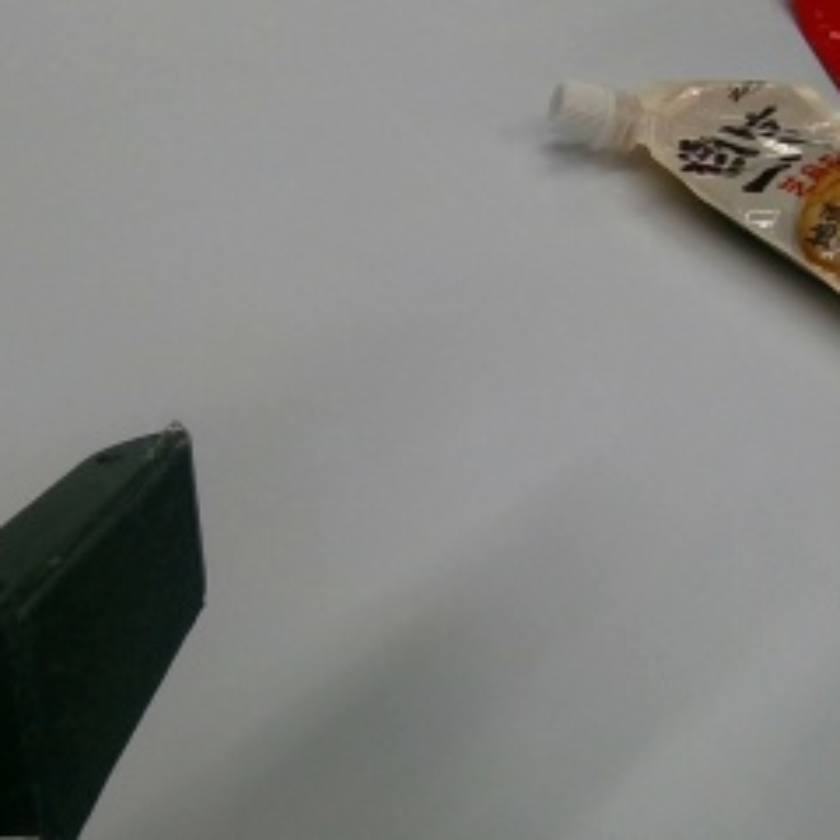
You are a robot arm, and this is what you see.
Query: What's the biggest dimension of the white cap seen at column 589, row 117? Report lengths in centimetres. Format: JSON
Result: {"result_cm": 2.6}
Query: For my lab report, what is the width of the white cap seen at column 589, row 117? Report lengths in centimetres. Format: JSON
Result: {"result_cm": 1.8}
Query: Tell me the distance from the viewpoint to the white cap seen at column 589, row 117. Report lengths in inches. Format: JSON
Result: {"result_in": 9.5}
